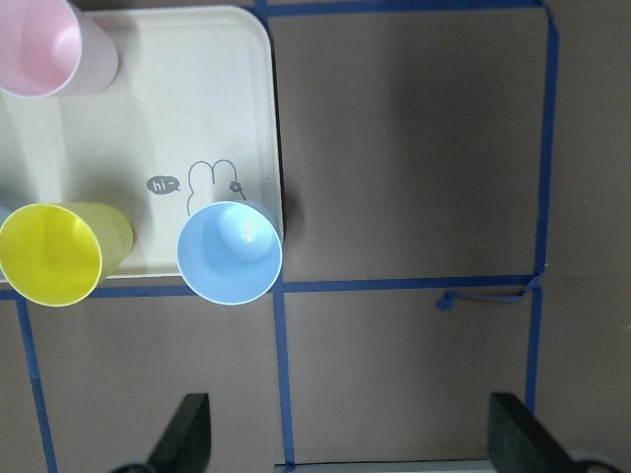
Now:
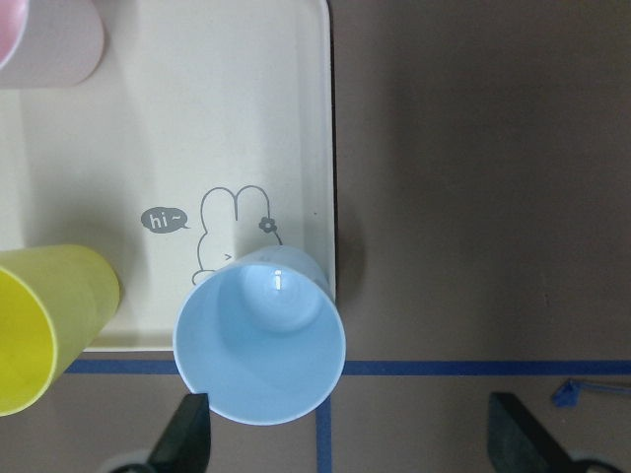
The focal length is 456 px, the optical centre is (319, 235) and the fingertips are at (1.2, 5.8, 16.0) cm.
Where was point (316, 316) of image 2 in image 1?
[270, 250]
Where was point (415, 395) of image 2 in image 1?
[344, 304]
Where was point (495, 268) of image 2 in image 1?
[393, 214]
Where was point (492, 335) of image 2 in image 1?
[393, 261]
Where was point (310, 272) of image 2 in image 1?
[262, 212]
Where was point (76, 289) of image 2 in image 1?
[109, 227]
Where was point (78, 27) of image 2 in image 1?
[105, 56]
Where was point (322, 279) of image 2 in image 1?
[272, 219]
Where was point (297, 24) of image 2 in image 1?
[249, 49]
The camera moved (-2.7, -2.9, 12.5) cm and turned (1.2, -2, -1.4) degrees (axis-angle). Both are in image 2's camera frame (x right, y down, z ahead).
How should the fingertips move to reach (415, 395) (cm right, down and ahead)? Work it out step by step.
In image 1: (344, 304)
Lens distortion: small
With the camera's turn undone = (344, 304) rotated by (-1.2, 2, 1.4) degrees = (358, 315)
Shift in y = 315 - 395 = -80 px
Pixels from centre = 315 - 235 = 80 px
Depth = (focal length · move down - pixels from centre · move ahead) / shift = (456 · (-2.9) - 80 · 12.5) / (-80) = (-1322.4 - 1000) / (-80) = -2322.4 / (-80) = 29.0 cm
Right of the camera = (x - centre x) · depth / focal length = (415 - 319) · 29.0 / 456 = 6.1 cm
Down from the camera = (y - centre y) · depth / focal length = (395 - 235) · 29.0 / 456 = 10.2 cm
From the fingertips = (right, down, depth) - fingertips = (6.1, 10.2, 29.0) - (1.2, 5.8, 16.0) = (4.9, 4.4, 13.0) cm
If I closed now, would that point be between the fingertips? no
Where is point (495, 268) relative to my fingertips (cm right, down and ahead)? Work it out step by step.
In image 1: (393, 214)
Lens distortion: small
With the camera's turn undone = (393, 214) rotated by (-1.2, 2, 1.4) degrees = (410, 225)
Shift in x = 410 - 495 = -85 px
Pixels from centre = 410 - 319 = 91 px
Depth = (focal length · move right - pixels from centre · move ahead) / shift = (456 · (-2.7) - 91 · 12.5) / (-85) = (-1231.2 - 1137.5) / (-85) = -2368.7 / (-85) = 27.9 cm
Right of the camera = (x - centre x) · depth / focal length = (495 - 319) · 27.9 / 456 = 10.8 cm
Down from the camera = (y - centre y) · depth / focal length = (268 - 235) · 27.9 / 456 = 2.0 cm
From the fingertips = (right, down, depth) - fingertips = (10.8, 2.0, 27.9) - (1.2, 5.8, 16.0) = (9.6, -3.8, 11.9) cm
If I closed now, would that point be between the fingertips? no
